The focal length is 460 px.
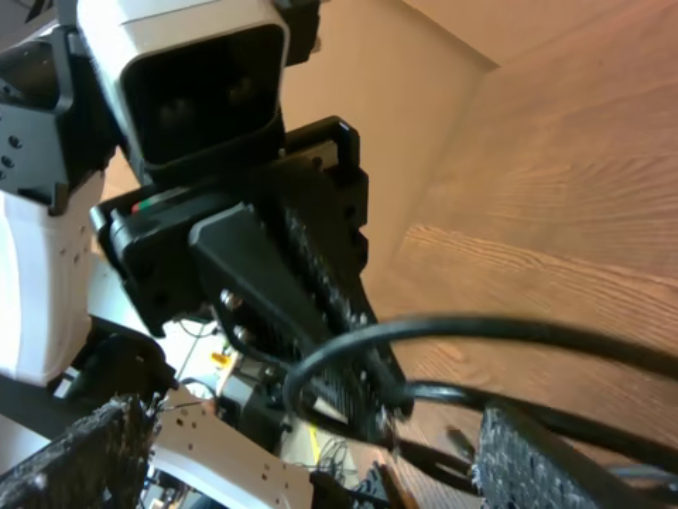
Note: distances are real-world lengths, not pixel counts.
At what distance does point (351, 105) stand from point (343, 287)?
97.7 cm

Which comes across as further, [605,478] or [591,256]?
[591,256]

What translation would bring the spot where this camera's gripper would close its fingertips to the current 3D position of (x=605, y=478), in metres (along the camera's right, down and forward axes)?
(0.040, -0.004, -0.031)

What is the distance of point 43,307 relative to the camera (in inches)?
11.15

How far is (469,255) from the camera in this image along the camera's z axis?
735mm

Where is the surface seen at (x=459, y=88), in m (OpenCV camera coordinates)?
(0.281, -0.388, 1.079)

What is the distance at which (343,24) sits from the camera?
3.291ft

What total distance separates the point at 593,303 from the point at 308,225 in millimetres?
415

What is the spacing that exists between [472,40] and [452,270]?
0.520m

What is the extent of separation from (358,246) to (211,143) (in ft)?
0.280

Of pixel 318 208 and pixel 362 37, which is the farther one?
pixel 362 37

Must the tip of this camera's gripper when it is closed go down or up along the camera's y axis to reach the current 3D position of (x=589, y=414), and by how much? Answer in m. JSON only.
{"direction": "down", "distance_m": 0.106}

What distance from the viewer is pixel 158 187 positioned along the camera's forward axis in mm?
145

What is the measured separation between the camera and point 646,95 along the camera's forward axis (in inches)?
21.01

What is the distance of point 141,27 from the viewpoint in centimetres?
9.7

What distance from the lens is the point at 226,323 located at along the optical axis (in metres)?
0.165

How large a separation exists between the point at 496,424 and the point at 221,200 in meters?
0.100

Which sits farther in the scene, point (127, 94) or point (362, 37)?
point (362, 37)

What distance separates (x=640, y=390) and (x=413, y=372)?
0.378 m

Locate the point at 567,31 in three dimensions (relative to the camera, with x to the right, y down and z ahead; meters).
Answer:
(0.382, -0.373, 0.777)

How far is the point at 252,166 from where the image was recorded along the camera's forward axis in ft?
0.505

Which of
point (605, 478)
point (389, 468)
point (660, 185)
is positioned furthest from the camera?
point (389, 468)

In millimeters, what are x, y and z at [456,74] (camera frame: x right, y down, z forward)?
(273, -418, 1071)

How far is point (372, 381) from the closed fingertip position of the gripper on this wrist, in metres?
0.037

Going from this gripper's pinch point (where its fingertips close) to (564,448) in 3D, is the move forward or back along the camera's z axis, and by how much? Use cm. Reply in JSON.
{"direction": "back", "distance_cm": 2.3}

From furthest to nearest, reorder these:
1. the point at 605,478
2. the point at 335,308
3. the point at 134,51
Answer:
the point at 335,308 > the point at 134,51 > the point at 605,478

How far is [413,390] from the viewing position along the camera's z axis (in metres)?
0.127
